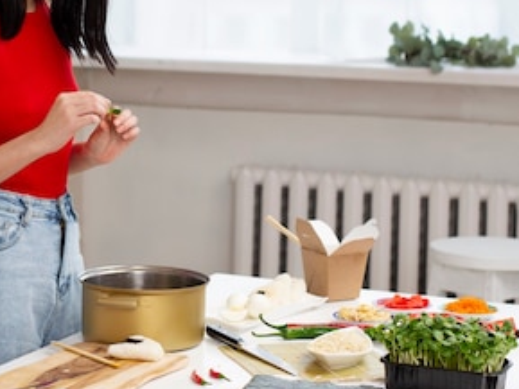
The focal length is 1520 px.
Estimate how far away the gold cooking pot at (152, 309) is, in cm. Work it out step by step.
Edges: (82, 307), (205, 307)
Real size across the view ≈ 20.8 cm
Size in the image = 205 - 82 = 123 px
Depth = focal length × real size / size in the image = 1520 × 20.8 / 123 = 257.0 cm
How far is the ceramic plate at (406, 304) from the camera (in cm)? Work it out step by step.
Edges: (377, 302), (429, 303)
Real size across the view ≈ 10.1 cm
Size in the image = √((429 - 377)² + (303 - 302)²) = 52 px
Depth = focal length × real size / size in the image = 1520 × 10.1 / 52 = 295.2 cm
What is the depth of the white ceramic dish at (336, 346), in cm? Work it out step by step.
Edges: (311, 359), (371, 340)
Real size across the view ≈ 10.3 cm
Size in the image = √((371 - 311)² + (359 - 340)²) = 63 px
Depth = focal length × real size / size in the image = 1520 × 10.3 / 63 = 248.5 cm
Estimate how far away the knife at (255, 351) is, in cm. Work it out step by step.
Edges: (205, 328), (295, 372)
Real size across the view ≈ 17.1 cm
Size in the image = √((295 - 205)² + (372 - 328)²) = 100 px
Depth = focal length × real size / size in the image = 1520 × 17.1 / 100 = 259.9 cm
